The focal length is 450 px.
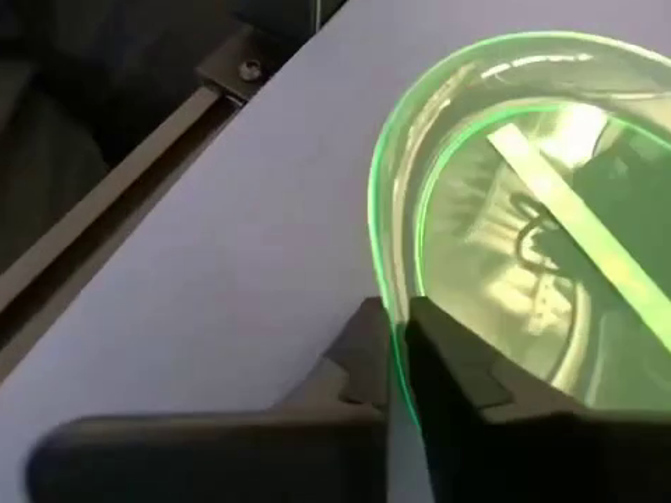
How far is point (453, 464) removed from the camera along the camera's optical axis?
0.234ft

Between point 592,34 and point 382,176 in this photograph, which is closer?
point 382,176

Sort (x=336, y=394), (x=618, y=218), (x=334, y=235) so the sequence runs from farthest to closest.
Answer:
(x=618, y=218)
(x=334, y=235)
(x=336, y=394)

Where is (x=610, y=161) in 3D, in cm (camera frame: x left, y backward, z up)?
(-8.4, -13.6, 2.8)

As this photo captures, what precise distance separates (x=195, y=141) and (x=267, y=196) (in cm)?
3.0

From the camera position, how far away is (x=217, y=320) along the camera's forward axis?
8.8 centimetres

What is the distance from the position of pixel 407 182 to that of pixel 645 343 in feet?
0.254

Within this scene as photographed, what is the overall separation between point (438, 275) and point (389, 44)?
0.068 meters

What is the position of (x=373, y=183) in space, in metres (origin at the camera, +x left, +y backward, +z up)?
(-0.010, -0.112, 0.017)

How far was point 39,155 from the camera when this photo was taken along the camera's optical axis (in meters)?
0.292

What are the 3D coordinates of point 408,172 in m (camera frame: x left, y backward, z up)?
(-0.020, -0.121, 0.021)

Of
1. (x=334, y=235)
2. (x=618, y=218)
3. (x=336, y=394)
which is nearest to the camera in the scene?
(x=336, y=394)

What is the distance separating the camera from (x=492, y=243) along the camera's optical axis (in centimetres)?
12.2

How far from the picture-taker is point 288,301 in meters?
0.092

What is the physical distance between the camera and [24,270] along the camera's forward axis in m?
0.091

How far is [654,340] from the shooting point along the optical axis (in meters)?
0.119

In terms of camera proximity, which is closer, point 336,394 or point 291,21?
point 336,394

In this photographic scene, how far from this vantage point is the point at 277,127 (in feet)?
0.357

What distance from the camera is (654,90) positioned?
14.4 centimetres

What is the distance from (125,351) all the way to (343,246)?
0.048 metres

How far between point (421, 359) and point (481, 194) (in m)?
0.060

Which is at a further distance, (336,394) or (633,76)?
(633,76)
